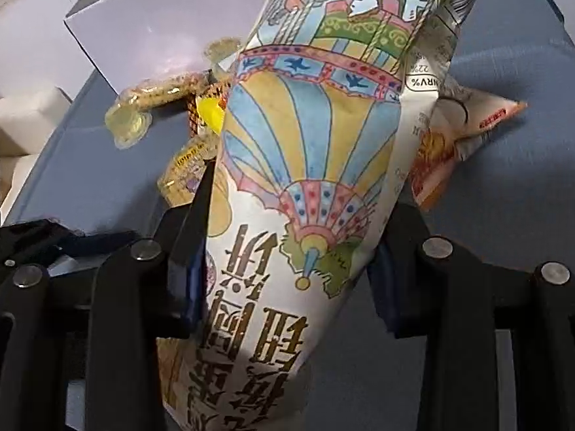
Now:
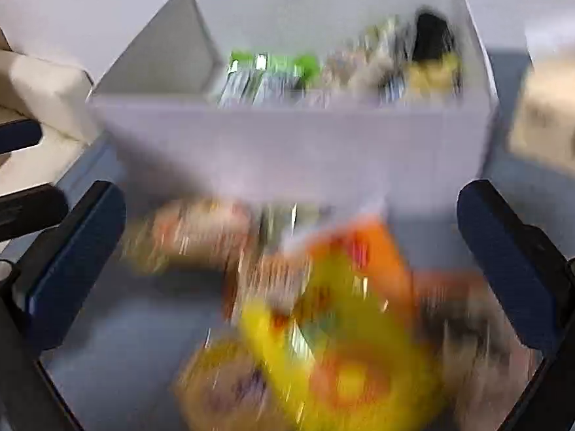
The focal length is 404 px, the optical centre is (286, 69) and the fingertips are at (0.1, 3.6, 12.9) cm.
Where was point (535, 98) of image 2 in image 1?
out of view
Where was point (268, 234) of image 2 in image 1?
[214, 73]
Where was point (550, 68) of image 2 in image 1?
out of view
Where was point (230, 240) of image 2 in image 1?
[183, 76]
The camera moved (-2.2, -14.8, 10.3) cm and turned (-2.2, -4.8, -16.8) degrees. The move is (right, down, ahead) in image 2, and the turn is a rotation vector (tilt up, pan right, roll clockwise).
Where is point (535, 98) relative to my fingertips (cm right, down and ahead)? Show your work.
Same point in image 1: out of view, so can't triangulate
Depth by eye ≈ 25.9 cm
Right of the camera ≈ 18.5 cm
Down from the camera ≈ 2.2 cm
Offset = (right, down, depth) − fingertips = (18.5, 2.2, 25.9) − (0.1, 3.6, 12.9) = (18.4, -1.4, 13.0) cm
Is that point where the fingertips would close? no
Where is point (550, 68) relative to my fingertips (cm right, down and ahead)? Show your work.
Same point in image 1: out of view, so can't triangulate
Depth by eye ≈ 26.1 cm
Right of the camera ≈ 20.2 cm
Down from the camera ≈ -0.1 cm
Offset = (right, down, depth) − fingertips = (20.2, -0.1, 26.1) − (0.1, 3.6, 12.9) = (20.1, -3.7, 13.2) cm
Is that point where the fingertips would close? no
